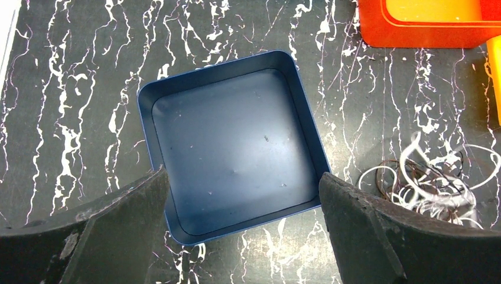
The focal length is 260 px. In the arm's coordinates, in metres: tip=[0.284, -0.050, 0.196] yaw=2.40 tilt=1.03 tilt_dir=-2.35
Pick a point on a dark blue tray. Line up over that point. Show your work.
Dark blue tray: pixel (234, 141)
Where the gripper would land: (235, 179)
Error right in the picture ≈ -0.002 m
Error up in the picture ≈ 0.048 m
Picture right, in the arm's axes = (cos(yaw), sin(yaw)) = (cos(2.40), sin(2.40)) = (-0.737, 0.675)
Picture up, in the arm's axes = (-sin(yaw), cos(yaw)) = (-0.675, -0.737)
Move = error right × picture right + error up × picture up = -0.002 × (-0.737, 0.675) + 0.048 × (-0.675, -0.737) = (-0.031, -0.037) m
Target = tip + move = (0.284, -0.050) + (-0.031, -0.037) = (0.253, -0.087) m
Length of the move = √((-0.031)² + (-0.037)²) = 0.048 m
Lined up before the move (within 0.02 m)? 0.048 ≥ 0.02, so no
